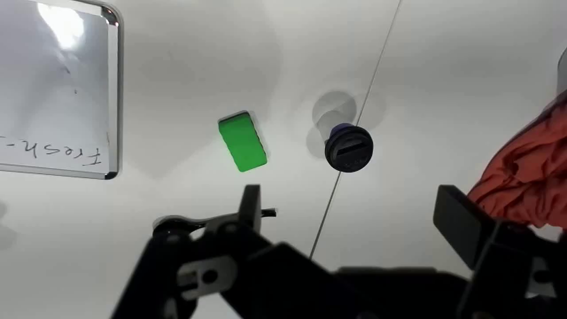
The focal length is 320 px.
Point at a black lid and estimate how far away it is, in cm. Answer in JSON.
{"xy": [349, 149], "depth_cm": 50.3}
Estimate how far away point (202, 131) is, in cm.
55.5
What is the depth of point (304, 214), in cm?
71.3
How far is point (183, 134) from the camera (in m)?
0.552
